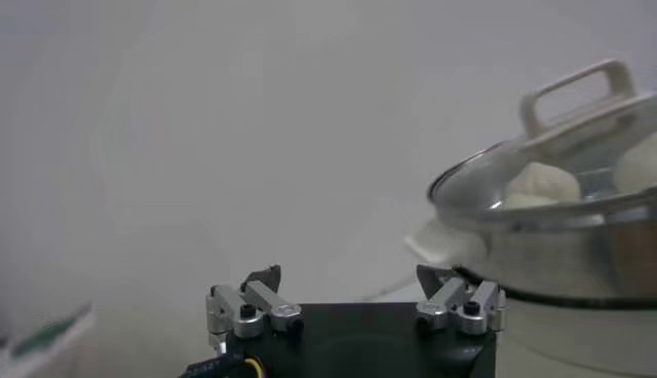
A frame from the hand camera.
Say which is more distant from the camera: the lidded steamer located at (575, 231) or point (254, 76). point (254, 76)
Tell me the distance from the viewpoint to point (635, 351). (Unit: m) 0.210 m
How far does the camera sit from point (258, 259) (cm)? 62.7 cm
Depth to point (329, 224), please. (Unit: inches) 24.8 in
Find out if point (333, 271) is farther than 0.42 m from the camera yes
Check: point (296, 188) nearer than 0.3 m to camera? no
